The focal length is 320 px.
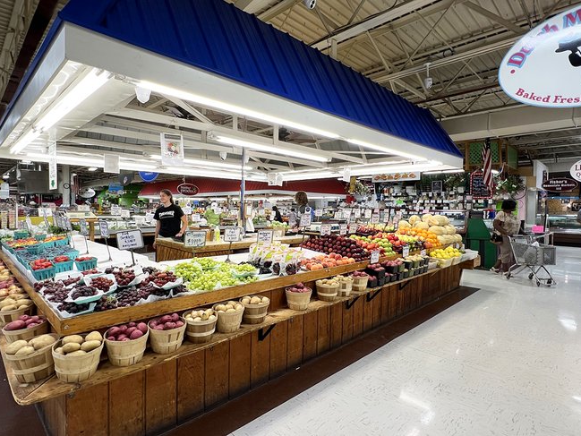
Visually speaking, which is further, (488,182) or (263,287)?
(488,182)

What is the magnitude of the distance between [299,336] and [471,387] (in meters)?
1.75

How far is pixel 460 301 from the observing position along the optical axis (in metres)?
6.04

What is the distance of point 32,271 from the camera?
9.49 ft

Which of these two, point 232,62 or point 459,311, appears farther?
point 459,311

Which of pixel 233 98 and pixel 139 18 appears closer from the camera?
pixel 139 18

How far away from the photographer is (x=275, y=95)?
2.75 m

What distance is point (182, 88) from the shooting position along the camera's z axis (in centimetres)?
223

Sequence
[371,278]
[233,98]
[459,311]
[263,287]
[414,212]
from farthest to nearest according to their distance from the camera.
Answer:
[414,212] > [459,311] > [371,278] > [263,287] > [233,98]

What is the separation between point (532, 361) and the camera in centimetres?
370

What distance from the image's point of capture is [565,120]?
697 centimetres

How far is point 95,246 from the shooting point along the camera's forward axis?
17.3 feet

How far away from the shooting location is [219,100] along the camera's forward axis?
245 centimetres

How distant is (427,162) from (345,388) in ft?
14.2

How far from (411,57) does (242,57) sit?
15.3 ft

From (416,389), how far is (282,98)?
298cm

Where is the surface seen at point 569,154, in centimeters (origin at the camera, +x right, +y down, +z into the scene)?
(1514, -345, 1752)

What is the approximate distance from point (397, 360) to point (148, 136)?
17.7 feet

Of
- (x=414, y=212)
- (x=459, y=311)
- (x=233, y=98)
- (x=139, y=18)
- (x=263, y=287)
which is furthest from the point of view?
(x=414, y=212)

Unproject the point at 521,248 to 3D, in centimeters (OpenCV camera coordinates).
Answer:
(520, 69, 728)

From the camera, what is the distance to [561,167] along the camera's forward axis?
60.5 ft

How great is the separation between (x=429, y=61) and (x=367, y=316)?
5.02 m

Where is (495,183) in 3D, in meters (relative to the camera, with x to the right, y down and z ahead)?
(8.09, -1.34, 12.75)
